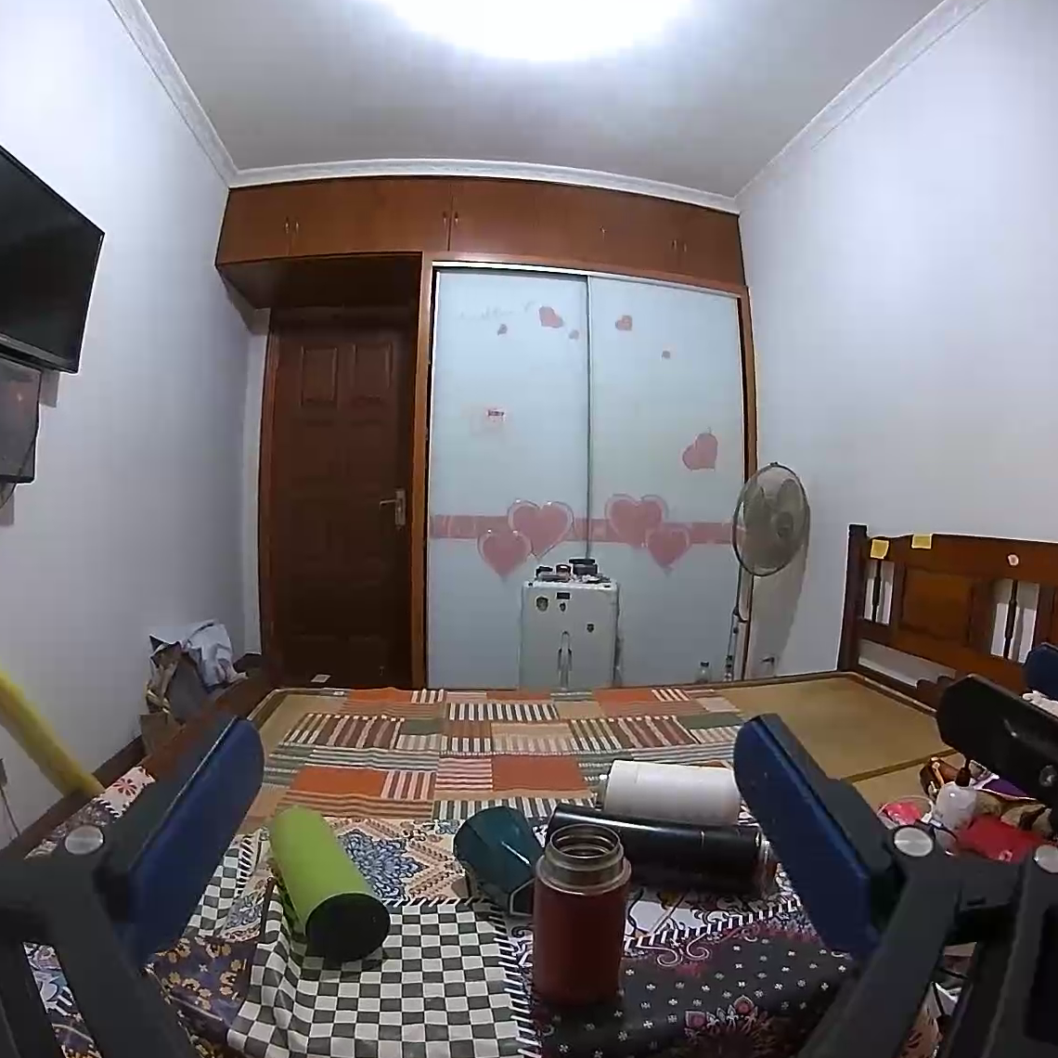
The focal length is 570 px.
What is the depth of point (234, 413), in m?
2.746
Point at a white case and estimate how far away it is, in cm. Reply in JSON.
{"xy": [570, 632], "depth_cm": 212.7}
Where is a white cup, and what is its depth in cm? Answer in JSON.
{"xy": [672, 792], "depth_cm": 49.6}
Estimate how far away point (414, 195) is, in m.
2.307
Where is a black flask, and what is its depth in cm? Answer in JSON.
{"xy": [663, 847], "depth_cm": 43.2}
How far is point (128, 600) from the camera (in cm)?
171.3
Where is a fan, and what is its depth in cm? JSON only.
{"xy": [769, 535], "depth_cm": 201.2}
